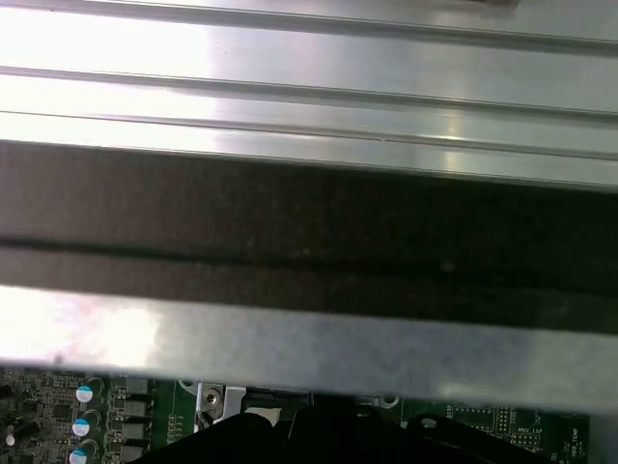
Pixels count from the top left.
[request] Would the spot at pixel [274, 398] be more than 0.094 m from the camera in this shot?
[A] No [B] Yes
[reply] [B]
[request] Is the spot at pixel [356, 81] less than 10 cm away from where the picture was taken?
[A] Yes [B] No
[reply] [B]
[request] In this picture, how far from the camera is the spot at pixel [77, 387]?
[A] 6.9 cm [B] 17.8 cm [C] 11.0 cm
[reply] [B]
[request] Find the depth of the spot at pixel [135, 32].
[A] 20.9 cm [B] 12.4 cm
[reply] [A]
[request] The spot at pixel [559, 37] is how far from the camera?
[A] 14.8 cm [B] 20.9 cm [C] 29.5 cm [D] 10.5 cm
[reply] [B]
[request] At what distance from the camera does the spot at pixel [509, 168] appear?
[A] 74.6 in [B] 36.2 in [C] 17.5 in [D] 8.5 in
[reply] [D]
